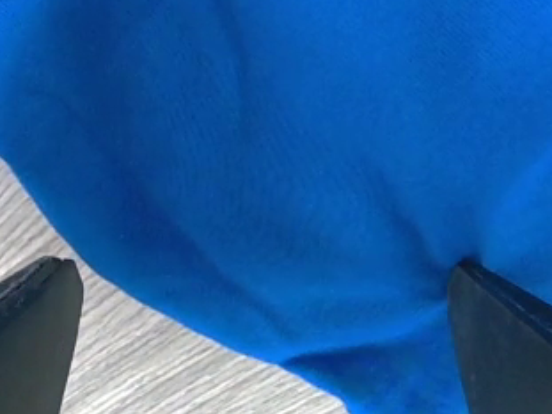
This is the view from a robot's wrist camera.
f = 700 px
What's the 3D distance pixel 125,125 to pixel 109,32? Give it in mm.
18 mm
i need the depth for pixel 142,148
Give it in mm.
139 mm
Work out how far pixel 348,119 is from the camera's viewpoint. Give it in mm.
134 mm
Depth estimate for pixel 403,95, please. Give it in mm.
131 mm
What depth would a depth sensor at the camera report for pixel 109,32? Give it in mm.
131 mm
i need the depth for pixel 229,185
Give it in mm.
140 mm
